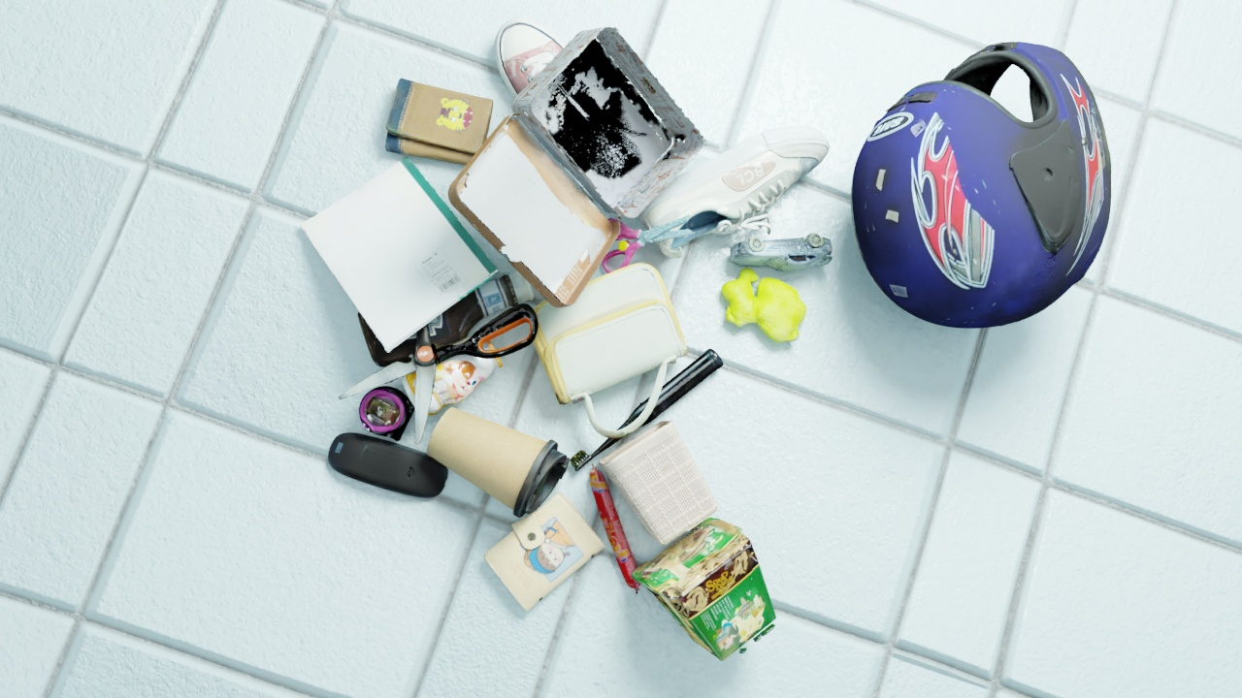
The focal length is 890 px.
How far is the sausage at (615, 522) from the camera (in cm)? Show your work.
Opposite edges: (592, 468), (636, 591)
Actual size parallel to the image plane ≈ 14.9 cm
Size in pixels = √((636 - 592)² + (591 - 468)²) = 131 px
Depth = focal length × actual size / size in pixels = 890 × 14.9 / 131 = 101.2 cm
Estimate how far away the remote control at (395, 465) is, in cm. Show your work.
Opposite edges: (330, 446), (445, 483)
Actual size parallel to the image plane ≈ 13.6 cm
Size in pixels = √((445 - 330)² + (483 - 446)²) = 121 px
Depth = focal length × actual size / size in pixels = 890 × 13.6 / 121 = 100.0 cm
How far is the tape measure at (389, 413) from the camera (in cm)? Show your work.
Opposite edges: (361, 398), (408, 423)
Actual size parallel to the image plane ≈ 6.0 cm
Size in pixels = √((408 - 361)² + (423 - 398)²) = 53 px
Depth = focal length × actual size / size in pixels = 890 × 6.0 / 53 = 100.8 cm
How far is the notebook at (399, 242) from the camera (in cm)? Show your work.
Opposite edges: (354, 190), (441, 313)
Actual size parallel to the image plane ≈ 17.0 cm
Size in pixels = √((441 - 354)² + (313 - 190)²) = 151 px
Depth = focal length × actual size / size in pixels = 890 × 17.0 / 151 = 100.2 cm
